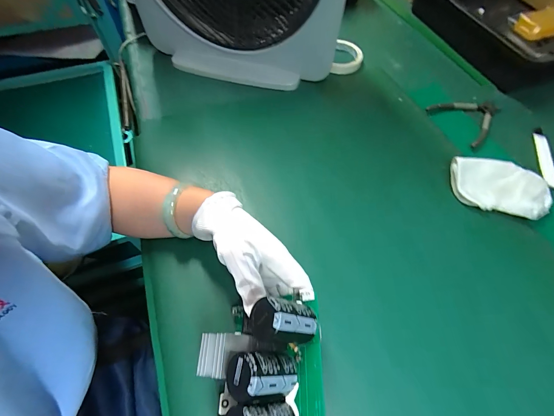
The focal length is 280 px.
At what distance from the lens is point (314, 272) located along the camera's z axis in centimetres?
36.3

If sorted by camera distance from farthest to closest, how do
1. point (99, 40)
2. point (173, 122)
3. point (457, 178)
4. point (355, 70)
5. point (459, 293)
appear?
point (99, 40) > point (355, 70) > point (173, 122) > point (457, 178) > point (459, 293)

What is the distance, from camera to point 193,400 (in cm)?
28.8

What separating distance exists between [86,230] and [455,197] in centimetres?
48.8

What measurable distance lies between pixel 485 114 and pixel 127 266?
0.764 meters

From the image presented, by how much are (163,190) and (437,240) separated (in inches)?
14.74

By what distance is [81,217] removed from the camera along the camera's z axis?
29.2 cm

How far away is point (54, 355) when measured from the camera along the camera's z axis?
0.834 ft

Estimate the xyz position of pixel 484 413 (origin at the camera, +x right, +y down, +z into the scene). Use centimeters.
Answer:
(21.6, 21.3, 28.8)

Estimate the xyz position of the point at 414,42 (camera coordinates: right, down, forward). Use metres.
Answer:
(0.307, -0.369, 0.619)

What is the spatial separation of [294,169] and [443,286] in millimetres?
268

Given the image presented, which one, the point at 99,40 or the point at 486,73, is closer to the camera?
the point at 486,73

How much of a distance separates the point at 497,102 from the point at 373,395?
0.564m

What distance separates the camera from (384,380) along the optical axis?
0.323 meters

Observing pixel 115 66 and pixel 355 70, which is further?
pixel 115 66

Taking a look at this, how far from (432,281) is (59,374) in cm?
42.7

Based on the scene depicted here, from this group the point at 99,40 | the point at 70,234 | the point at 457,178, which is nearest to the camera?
the point at 70,234

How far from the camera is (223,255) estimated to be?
10.55 inches

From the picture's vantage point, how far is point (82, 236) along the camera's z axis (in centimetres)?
29.0

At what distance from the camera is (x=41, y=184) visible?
0.835ft

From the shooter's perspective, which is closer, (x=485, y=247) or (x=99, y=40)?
(x=485, y=247)

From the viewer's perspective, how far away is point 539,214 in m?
0.389

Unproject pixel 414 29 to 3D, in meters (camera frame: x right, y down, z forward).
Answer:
(0.314, -0.408, 0.634)
